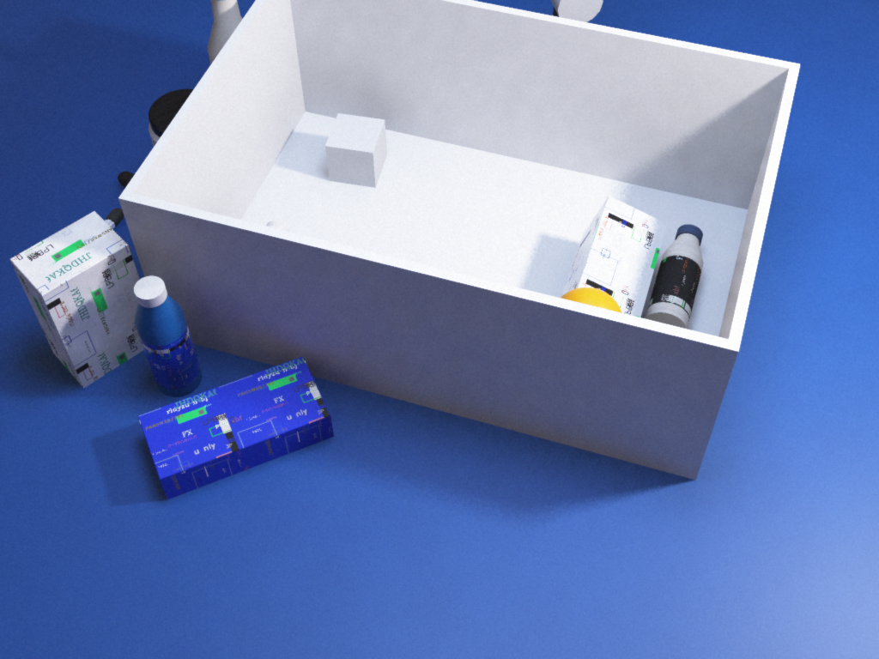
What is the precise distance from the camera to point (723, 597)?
3.555 ft

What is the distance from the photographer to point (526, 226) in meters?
1.373

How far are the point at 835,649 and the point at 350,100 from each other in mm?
860

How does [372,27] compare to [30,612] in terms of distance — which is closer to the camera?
[30,612]

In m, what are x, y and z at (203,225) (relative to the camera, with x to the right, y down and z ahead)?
(-0.226, -0.100, 1.097)

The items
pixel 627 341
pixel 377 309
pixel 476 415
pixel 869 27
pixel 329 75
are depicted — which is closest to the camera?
pixel 627 341

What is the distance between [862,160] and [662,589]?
661 mm

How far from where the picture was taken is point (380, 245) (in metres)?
1.357

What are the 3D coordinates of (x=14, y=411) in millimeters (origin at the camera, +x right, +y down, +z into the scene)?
(-455, 88, 1222)

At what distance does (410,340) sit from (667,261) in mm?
333

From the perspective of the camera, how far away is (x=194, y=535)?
1130 mm

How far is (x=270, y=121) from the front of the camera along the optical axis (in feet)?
4.588

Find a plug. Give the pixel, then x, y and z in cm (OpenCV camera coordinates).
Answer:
(114, 217), at (-39.1, -13.5, 137.4)

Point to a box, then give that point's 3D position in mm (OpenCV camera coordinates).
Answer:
[235, 426], at (-206, 99, 1157)

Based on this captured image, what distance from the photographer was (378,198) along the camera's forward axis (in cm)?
140.4

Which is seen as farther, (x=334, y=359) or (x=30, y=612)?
(x=334, y=359)

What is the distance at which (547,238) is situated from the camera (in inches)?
53.59

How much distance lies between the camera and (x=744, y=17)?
1.617 metres

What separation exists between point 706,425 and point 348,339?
0.365 metres
